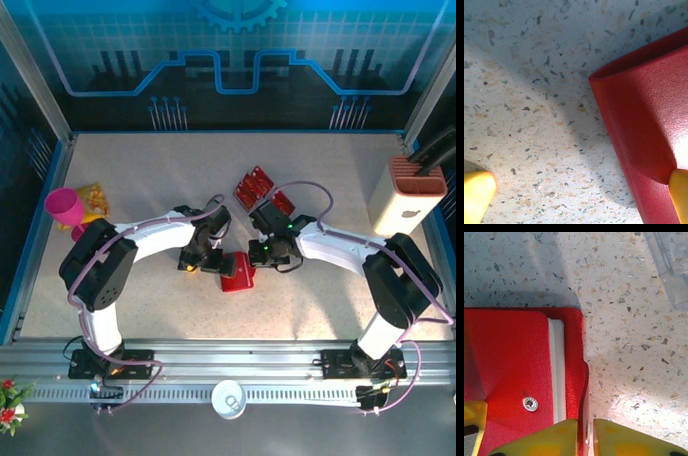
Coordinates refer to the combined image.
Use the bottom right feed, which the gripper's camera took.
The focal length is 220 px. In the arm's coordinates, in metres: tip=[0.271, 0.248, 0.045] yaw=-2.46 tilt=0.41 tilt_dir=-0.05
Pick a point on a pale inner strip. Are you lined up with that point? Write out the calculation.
Pale inner strip: at (556, 363)
Going straight down, the gripper lands at: (604, 397)
Offset right in the picture ≈ -0.024 m
Offset up in the picture ≈ 0.022 m
Picture right, in the arm's axes = (cos(yaw), sin(yaw)) = (cos(-2.46), sin(-2.46)) = (-0.777, -0.630)
Picture up, in the arm's axes = (-sin(yaw), cos(yaw)) = (0.630, -0.777)
Move = offset right · picture right + offset up · picture up = -0.024 · (-0.777, -0.630) + 0.022 · (0.630, -0.777) = (0.033, -0.002) m
New position = tip + move = (0.271, 0.248) + (0.033, -0.002) = (0.304, 0.246) m
Length of the move = √(0.033² + (-0.002)²) = 0.033 m
Lined up (within 0.02 m)? 0.033 ≥ 0.02, so no
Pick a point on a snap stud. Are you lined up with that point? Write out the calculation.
Snap stud: at (531, 404)
Going straight down, the gripper lands at: (604, 397)
Offset right in the picture ≈ -0.040 m
Offset up in the picture ≈ -0.003 m
Picture right, in the arm's axes = (cos(yaw), sin(yaw)) = (cos(-2.46), sin(-2.46)) = (-0.777, -0.630)
Picture up, in the arm's axes = (-sin(yaw), cos(yaw)) = (0.630, -0.777)
Move = offset right · picture right + offset up · picture up = -0.040 · (-0.777, -0.630) + (-0.003) · (0.630, -0.777) = (0.029, 0.028) m
New position = tip + move = (0.271, 0.248) + (0.029, 0.028) = (0.300, 0.276) m
Length of the move = √(0.029² + 0.028²) = 0.040 m
Lined up (within 0.02 m)? 0.040 ≥ 0.02, so no
